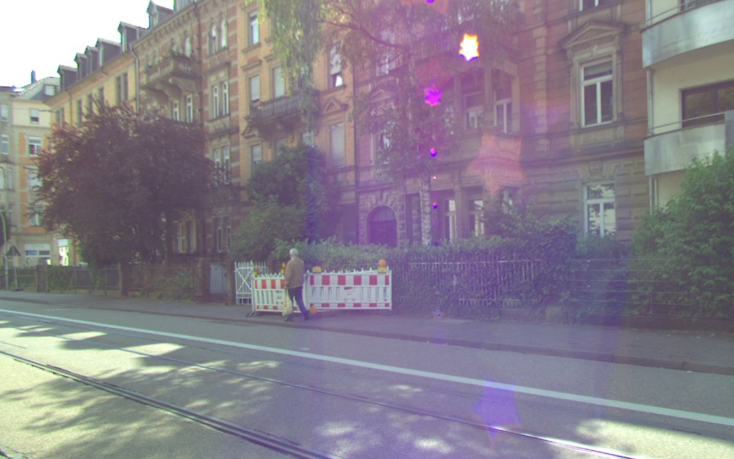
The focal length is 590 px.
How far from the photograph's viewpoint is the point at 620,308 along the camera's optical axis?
438 inches

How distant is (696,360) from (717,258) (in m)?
3.06

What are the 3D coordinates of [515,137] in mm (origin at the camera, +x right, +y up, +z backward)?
(4847, 2901, -18751)

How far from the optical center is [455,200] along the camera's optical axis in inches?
848

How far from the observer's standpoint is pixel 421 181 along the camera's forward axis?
17818 millimetres

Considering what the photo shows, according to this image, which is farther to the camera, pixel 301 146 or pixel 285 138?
pixel 285 138

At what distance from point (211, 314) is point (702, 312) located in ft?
44.0

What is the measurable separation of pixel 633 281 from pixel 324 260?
29.9 ft

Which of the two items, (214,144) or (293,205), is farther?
(214,144)

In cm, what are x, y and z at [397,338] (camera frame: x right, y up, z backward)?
(62, -207, -1137)

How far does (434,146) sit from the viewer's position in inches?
692

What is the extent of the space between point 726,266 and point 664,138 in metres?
6.25

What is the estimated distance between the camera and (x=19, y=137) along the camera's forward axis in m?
69.9

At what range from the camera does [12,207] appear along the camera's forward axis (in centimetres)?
6917

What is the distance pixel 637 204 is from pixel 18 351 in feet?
49.7

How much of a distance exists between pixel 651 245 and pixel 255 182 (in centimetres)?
1859

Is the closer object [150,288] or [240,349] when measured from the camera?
[240,349]

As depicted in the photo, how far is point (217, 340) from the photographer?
1181 centimetres

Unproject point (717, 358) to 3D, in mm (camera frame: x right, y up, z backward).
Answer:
(4703, -1683, -7357)

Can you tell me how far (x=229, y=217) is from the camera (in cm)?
3312

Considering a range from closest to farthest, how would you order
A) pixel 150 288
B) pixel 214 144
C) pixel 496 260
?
pixel 496 260
pixel 150 288
pixel 214 144

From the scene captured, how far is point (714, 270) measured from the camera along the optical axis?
921 cm

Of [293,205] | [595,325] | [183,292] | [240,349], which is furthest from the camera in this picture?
[293,205]
